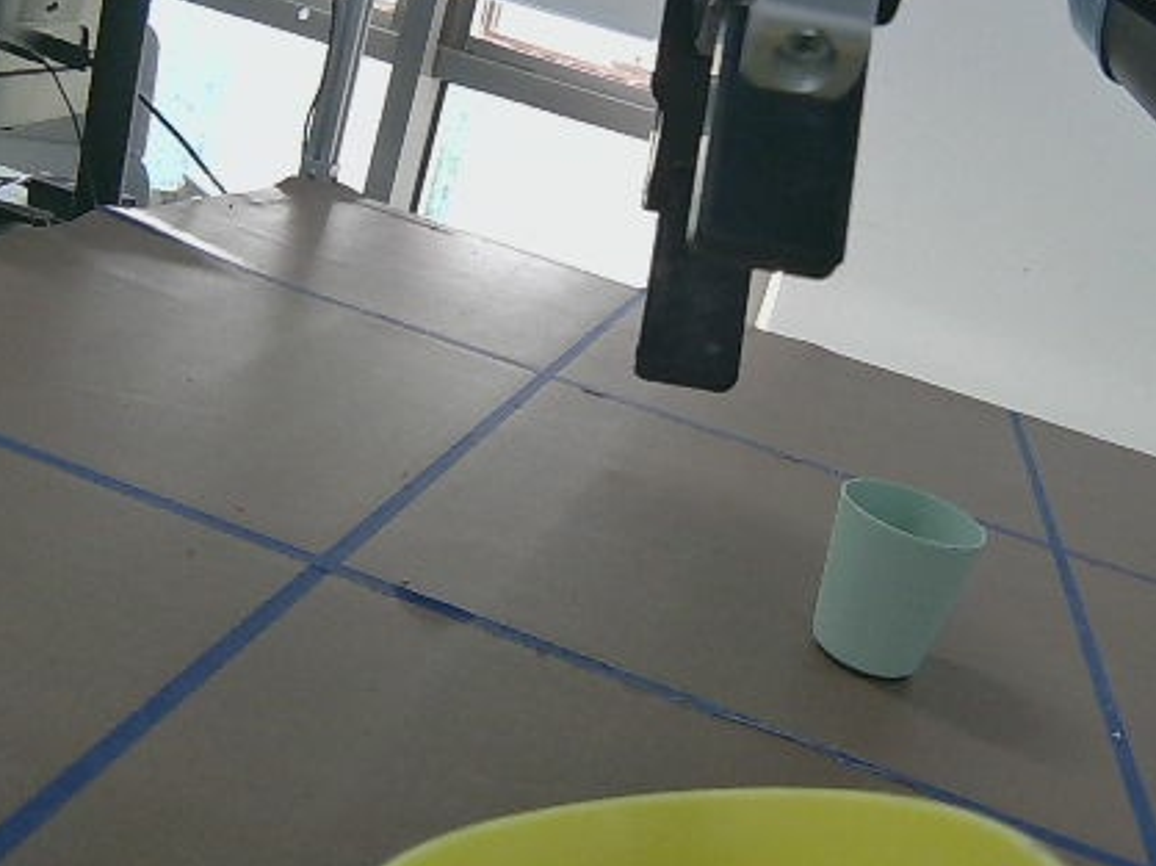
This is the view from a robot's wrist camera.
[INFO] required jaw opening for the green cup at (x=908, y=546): 0.067 metres
